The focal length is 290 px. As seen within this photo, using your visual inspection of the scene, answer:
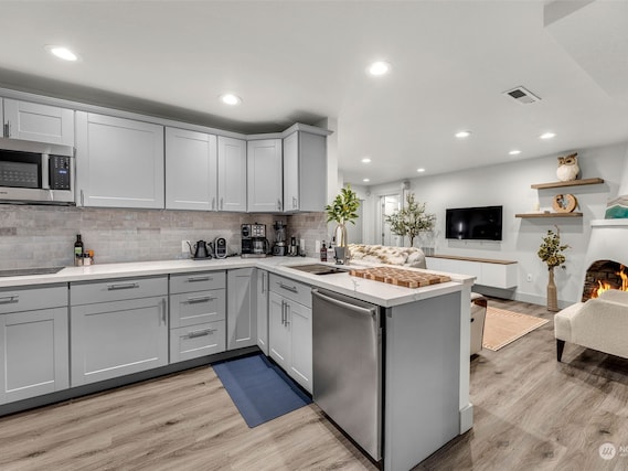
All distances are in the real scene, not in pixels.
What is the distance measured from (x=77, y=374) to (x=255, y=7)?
2.74 m

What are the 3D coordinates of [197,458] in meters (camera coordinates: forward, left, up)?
(1.64, 0.65, -1.26)

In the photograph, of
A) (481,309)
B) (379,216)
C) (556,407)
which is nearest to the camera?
(556,407)

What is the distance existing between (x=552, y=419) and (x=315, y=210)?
8.24 ft

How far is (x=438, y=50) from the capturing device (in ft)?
6.00

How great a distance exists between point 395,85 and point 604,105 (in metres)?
2.10

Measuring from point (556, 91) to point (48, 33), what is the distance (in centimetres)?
368

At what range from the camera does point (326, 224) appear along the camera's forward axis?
313 centimetres

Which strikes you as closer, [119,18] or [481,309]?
[119,18]

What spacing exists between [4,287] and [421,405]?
8.90 feet

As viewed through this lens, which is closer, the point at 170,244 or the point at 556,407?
the point at 556,407

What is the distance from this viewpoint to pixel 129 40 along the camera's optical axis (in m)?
1.83

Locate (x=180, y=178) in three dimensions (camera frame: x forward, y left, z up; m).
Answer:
(2.90, 1.31, 0.57)

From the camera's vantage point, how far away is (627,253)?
302 cm

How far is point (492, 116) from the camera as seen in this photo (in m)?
2.92

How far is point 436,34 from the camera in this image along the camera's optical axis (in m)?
1.68

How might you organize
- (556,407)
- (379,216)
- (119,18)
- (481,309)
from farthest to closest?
(379,216) > (481,309) > (556,407) > (119,18)

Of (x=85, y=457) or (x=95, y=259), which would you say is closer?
(x=85, y=457)

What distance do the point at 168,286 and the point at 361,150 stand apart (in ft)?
10.8

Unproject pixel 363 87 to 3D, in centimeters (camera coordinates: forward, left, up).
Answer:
(237, -42, 124)

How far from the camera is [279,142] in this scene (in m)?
3.17

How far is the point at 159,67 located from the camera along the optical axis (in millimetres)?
2136

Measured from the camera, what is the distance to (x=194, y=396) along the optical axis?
2244 mm
